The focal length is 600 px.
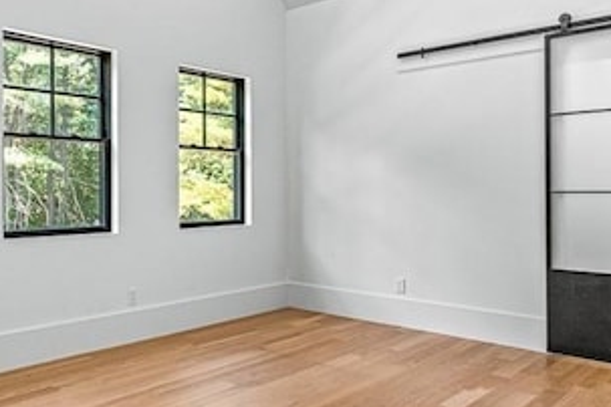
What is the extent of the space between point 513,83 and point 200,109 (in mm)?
2425

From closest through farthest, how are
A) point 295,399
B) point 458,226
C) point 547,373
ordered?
point 295,399 < point 547,373 < point 458,226

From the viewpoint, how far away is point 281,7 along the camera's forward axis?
5.97m

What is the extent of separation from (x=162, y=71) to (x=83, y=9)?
2.74 ft

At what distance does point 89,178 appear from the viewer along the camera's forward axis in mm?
4202

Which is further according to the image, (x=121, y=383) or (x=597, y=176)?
(x=597, y=176)

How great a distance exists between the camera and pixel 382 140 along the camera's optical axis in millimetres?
5460

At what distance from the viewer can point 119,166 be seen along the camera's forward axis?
4.31 meters

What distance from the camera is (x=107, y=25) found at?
4185mm

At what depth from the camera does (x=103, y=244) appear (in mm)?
4184

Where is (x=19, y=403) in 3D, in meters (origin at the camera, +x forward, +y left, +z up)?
(2.99, 1.54, -1.09)

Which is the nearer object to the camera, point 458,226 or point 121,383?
point 121,383

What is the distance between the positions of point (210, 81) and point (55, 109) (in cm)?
172

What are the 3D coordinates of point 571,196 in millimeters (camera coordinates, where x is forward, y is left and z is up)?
(4655, -1770, 51)

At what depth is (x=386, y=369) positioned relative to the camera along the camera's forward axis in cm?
402

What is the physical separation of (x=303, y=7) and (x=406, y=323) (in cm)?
307

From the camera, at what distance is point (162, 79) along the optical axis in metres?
4.66

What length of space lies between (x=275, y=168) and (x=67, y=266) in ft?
8.26

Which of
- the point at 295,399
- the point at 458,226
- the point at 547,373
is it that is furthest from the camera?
the point at 458,226

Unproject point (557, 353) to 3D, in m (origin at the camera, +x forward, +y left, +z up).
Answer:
(4.61, -1.66, -1.03)

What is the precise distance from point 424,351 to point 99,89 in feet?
9.89

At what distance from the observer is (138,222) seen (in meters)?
4.46

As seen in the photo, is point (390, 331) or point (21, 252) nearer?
point (21, 252)
